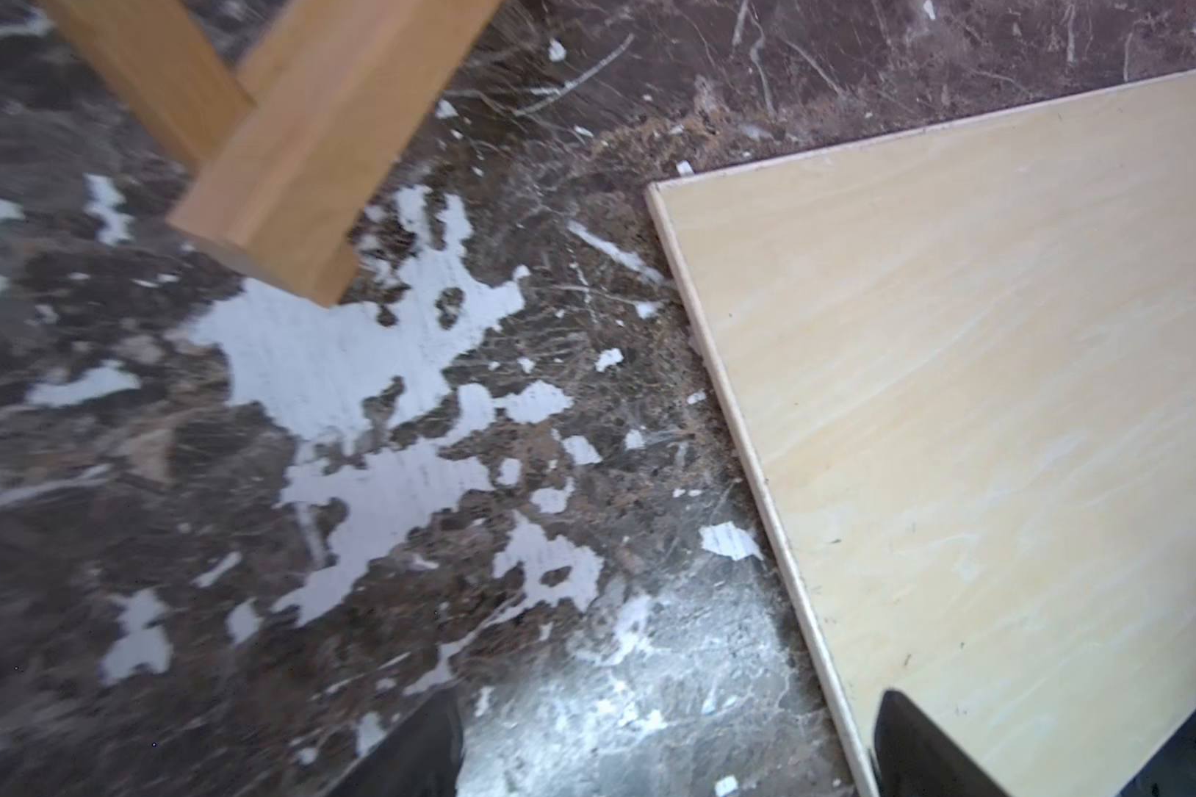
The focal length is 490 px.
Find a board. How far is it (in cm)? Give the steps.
Position in the image: (1022, 352)
Opposite edges: (941, 126), (1162, 742)
Apparent size = √((1162 − 941)² + (742 − 126)²) = 654 px
True size ≈ 32.0 cm
Distance from the camera = focal length × true size ÷ apparent size = 490 × 32.0 ÷ 654 = 24.0 cm
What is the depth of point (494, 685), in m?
0.164
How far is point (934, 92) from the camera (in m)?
0.266
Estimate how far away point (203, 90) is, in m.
0.114
